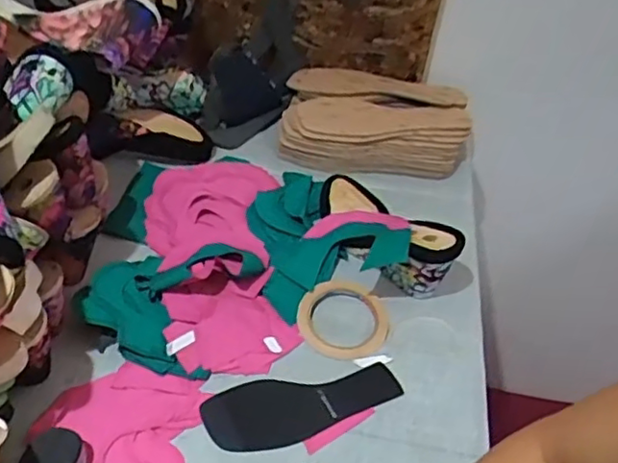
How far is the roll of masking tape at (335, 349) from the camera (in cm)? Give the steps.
Opposite edges: (296, 322), (389, 322)
True span ~ 10.5 cm
Span in the image = 389 - 296 = 93 px
Focal length ~ 640 px
Depth = focal length * true span / span in the image = 640 * 10.5 / 93 = 72.3 cm
